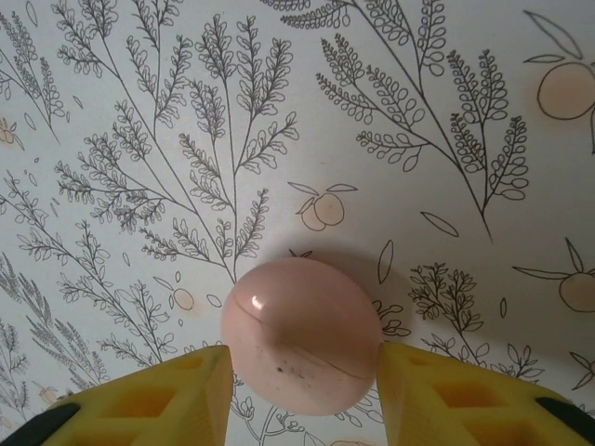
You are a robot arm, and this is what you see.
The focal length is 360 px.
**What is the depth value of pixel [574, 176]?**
Somewhere near 8.0 centimetres.

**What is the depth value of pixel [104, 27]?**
Somewhere near 10.8 centimetres.

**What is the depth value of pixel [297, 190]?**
Somewhere near 10.5 centimetres.

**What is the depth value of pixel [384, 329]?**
Somewhere near 11.1 centimetres.

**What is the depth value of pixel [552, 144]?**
Somewhere near 7.9 centimetres.

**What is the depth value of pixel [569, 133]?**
Somewhere near 7.8 centimetres.

